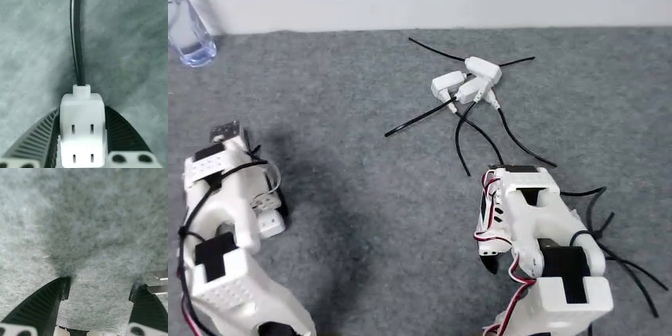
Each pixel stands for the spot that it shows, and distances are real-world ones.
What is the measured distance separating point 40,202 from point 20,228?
21 millimetres

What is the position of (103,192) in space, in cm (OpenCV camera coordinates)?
(0.8, -2.5, 6.7)

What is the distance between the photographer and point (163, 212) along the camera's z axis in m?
0.07

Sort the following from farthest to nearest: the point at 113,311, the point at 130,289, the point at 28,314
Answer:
the point at 113,311
the point at 130,289
the point at 28,314

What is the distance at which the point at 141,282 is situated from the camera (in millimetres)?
119

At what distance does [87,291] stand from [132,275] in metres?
0.04

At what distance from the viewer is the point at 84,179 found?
6.3 cm

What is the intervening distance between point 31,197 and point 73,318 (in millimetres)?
141

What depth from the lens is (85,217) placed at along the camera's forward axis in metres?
0.08

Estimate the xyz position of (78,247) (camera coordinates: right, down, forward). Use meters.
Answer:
(-0.003, -0.002, 0.093)

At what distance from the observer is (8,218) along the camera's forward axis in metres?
0.08

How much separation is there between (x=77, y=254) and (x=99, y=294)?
0.184ft

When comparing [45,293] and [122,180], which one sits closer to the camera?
[122,180]

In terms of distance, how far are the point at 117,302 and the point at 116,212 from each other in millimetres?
100

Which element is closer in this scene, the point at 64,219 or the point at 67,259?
the point at 64,219

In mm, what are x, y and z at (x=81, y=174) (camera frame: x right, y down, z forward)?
(-1, -30, 62)

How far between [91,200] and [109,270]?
56 millimetres

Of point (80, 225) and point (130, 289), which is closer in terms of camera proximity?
point (80, 225)

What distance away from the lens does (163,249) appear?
3.69 inches

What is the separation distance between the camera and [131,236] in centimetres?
8.6

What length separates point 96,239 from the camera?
8.8 cm

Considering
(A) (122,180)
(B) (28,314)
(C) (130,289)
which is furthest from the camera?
(C) (130,289)

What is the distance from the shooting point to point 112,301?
0.478ft
